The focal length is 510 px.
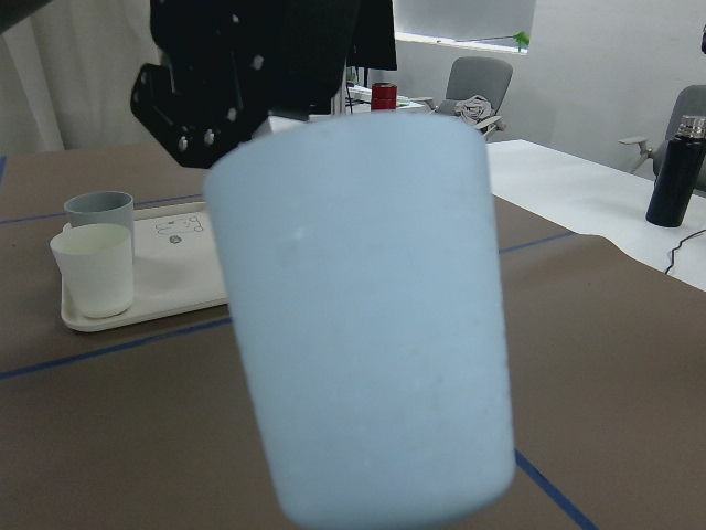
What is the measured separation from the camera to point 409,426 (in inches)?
4.53

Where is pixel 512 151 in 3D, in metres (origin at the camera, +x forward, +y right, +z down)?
(1.595, 0.494, -0.349)

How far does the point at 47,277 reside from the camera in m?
0.626

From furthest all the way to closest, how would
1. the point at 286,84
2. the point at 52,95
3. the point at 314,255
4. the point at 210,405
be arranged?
the point at 52,95 → the point at 210,405 → the point at 286,84 → the point at 314,255

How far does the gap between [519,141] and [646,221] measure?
680 millimetres

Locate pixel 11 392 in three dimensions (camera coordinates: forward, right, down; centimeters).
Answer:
(44.7, -30.1, 11.4)

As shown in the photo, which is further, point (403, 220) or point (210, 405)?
point (210, 405)

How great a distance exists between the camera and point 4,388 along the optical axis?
0.452m

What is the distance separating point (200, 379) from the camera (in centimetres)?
47.0

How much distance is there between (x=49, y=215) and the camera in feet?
2.606

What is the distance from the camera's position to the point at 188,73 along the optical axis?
0.658ft

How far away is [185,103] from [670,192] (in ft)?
3.713

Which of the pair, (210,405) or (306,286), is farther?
(210,405)

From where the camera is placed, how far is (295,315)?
0.382 ft

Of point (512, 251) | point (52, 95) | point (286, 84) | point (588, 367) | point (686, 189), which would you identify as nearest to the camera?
point (286, 84)

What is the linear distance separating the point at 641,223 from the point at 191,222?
930 mm

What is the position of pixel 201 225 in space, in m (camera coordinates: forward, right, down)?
(0.772, -0.232, -0.057)

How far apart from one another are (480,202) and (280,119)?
0.277ft

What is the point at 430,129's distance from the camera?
11.8 centimetres

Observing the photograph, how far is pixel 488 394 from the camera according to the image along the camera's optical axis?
12.2 centimetres

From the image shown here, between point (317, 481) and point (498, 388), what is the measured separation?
0.049 m

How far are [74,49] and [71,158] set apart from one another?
0.684 meters
